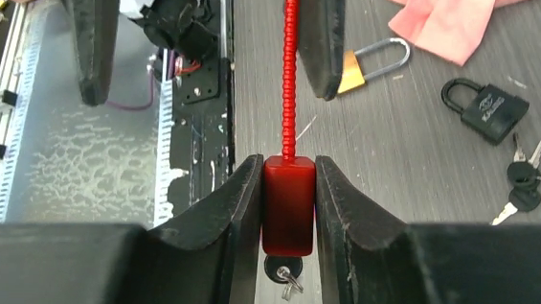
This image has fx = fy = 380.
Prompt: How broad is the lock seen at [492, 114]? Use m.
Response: It measures about 0.053m.

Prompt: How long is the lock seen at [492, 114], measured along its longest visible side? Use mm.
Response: Around 88mm, longest side.

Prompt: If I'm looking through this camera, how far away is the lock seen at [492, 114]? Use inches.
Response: About 16.1in from the camera.

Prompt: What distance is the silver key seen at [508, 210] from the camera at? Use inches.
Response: Depth: 15.5in.

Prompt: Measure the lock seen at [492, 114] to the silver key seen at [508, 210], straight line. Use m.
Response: The distance is about 0.103m.

